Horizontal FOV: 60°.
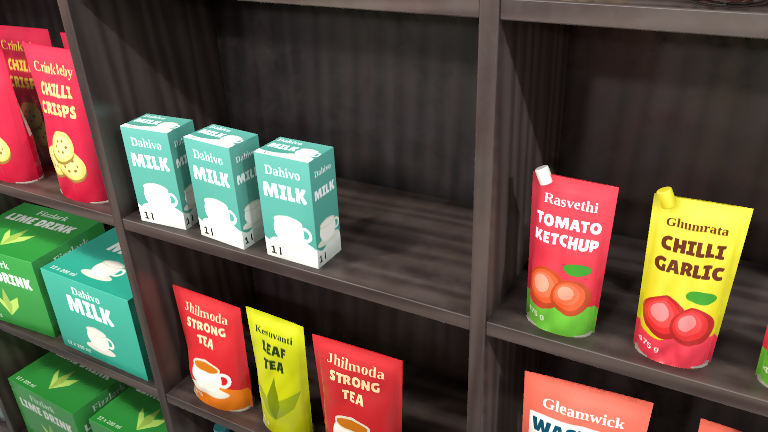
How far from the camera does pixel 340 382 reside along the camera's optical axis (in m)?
1.104

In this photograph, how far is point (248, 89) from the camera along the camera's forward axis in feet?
4.203

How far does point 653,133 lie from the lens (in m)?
0.950

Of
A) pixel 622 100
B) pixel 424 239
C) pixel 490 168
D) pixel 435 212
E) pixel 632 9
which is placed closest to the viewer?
pixel 632 9

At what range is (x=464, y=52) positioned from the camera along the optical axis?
103.5cm

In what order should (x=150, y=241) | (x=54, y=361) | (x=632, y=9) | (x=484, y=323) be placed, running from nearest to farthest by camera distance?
1. (x=632, y=9)
2. (x=484, y=323)
3. (x=150, y=241)
4. (x=54, y=361)

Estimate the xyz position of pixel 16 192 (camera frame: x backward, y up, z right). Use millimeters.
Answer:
(-1278, 45, -699)

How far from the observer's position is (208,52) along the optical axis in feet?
4.103

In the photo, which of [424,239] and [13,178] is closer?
[424,239]

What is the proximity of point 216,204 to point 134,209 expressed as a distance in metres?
0.225

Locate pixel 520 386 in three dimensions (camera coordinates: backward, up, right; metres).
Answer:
(-1.118, -0.284, 0.227)

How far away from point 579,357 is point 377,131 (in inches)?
21.46

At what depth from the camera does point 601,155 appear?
1.000 m

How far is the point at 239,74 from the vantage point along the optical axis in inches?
50.22

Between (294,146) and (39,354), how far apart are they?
129.1 cm

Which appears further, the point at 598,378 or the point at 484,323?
the point at 598,378

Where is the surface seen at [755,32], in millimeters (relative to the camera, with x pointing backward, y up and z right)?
(-577, 158, 319)

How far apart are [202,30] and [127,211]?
0.356 metres

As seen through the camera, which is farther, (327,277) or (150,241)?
(150,241)

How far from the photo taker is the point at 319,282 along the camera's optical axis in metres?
0.977

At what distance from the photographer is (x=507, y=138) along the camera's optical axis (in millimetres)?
783

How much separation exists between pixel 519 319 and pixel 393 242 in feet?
0.850

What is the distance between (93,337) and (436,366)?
2.350 ft
